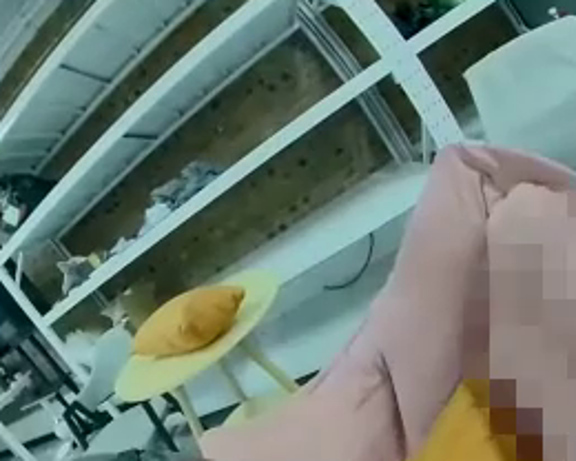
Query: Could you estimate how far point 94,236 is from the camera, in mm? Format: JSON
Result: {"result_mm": 1960}
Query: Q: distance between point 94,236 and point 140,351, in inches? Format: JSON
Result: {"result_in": 57.4}
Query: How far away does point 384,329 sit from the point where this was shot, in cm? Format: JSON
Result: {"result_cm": 51.5}
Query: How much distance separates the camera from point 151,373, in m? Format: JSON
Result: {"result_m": 0.804}
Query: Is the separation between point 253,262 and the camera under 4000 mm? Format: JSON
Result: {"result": true}
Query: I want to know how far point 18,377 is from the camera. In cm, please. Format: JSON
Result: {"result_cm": 203.8}
